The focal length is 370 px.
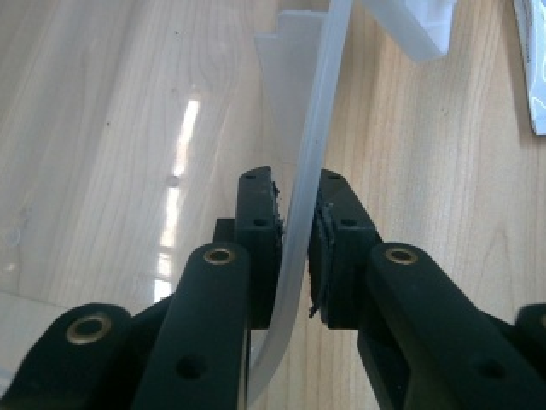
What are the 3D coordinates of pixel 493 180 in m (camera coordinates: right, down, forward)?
(0.101, -0.011, 0.172)

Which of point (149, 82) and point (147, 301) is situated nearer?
point (147, 301)

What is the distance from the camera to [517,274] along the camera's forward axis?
0.528 feet

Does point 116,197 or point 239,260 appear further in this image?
point 116,197

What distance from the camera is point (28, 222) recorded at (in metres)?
0.190

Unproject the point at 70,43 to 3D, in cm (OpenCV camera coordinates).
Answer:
(-12.0, -9.6, 21.6)

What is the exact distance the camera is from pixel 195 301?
0.064 metres

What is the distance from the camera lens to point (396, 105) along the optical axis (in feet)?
0.611

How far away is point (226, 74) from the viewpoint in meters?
0.200

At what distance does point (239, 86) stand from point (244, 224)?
5.19 inches

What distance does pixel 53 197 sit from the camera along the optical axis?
19.2cm

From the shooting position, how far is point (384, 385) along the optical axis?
0.226ft

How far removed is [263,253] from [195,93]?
0.463 ft

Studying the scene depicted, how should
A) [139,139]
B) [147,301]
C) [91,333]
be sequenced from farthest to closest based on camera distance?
1. [139,139]
2. [147,301]
3. [91,333]

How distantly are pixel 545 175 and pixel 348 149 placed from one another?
88 mm

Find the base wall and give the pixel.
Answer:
(311, 144)

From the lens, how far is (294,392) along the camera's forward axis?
158 mm

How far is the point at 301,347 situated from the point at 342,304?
88 millimetres
